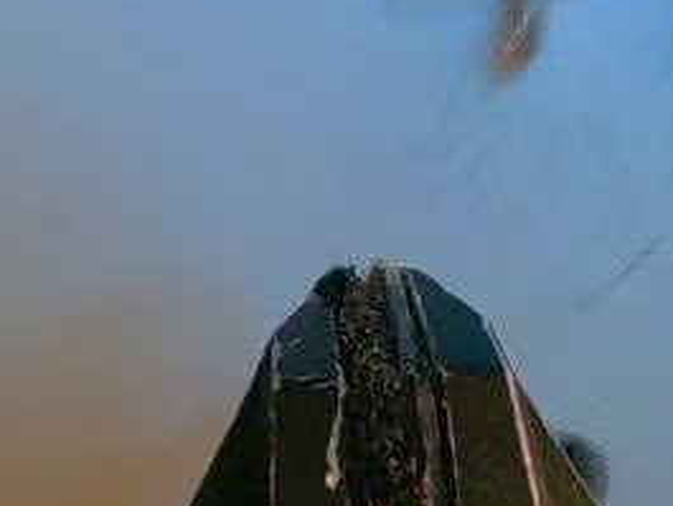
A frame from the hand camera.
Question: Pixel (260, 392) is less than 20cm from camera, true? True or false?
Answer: True.

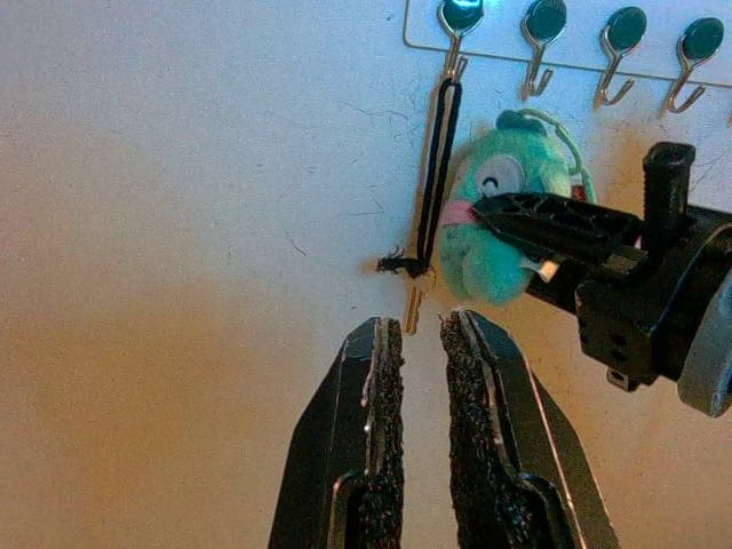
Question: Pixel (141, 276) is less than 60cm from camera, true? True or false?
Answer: True.

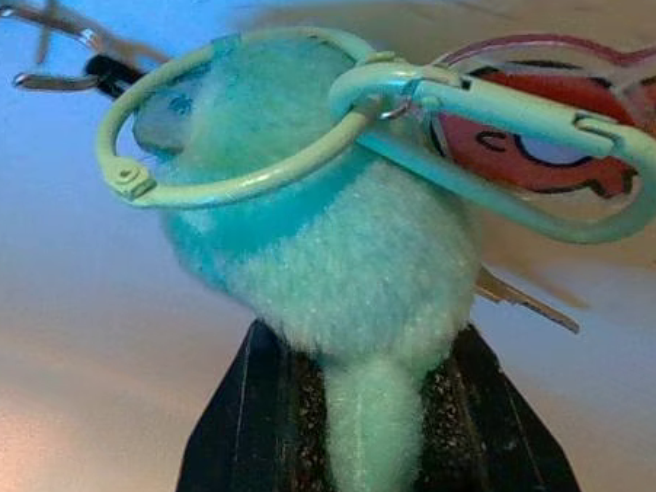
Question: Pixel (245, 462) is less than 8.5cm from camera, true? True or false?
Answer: True.

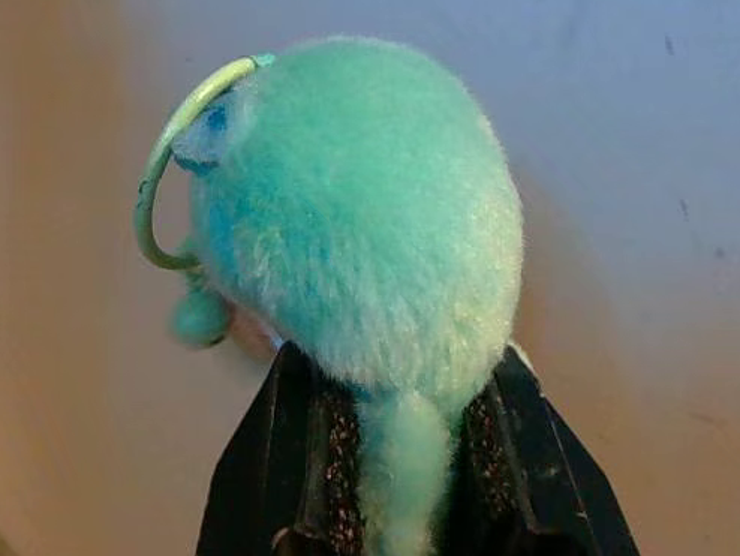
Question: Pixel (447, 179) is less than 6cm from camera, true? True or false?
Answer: False.

